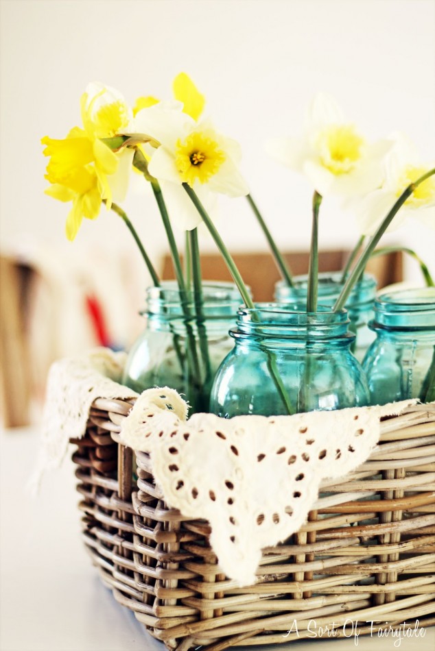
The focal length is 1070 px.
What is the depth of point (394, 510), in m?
0.672
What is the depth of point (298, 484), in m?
0.628
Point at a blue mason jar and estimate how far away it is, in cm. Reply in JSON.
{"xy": [288, 364], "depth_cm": 68.8}
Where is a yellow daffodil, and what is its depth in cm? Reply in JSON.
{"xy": [90, 157], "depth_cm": 66.9}
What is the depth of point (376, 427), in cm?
64.3
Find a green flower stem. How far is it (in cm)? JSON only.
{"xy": [242, 292], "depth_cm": 69.4}
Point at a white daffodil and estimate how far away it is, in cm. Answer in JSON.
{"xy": [190, 160], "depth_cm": 67.9}
